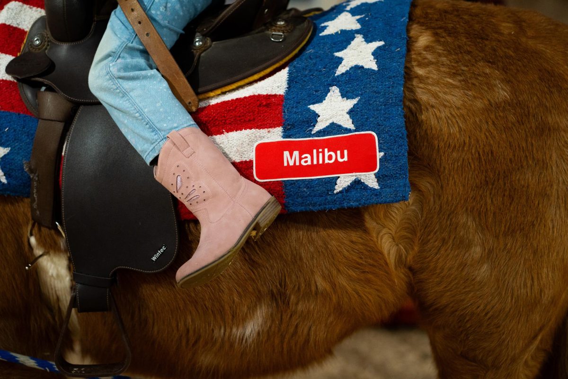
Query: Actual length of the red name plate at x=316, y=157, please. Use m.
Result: 0.195 meters
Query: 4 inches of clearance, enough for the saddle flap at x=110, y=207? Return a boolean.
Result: False
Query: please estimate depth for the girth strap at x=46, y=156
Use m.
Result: 0.961 meters
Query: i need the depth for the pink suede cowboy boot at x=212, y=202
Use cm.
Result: 87.7 centimeters
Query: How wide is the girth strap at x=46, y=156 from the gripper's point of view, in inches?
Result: 1.7 inches
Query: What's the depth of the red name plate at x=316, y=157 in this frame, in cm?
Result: 90.5 centimeters
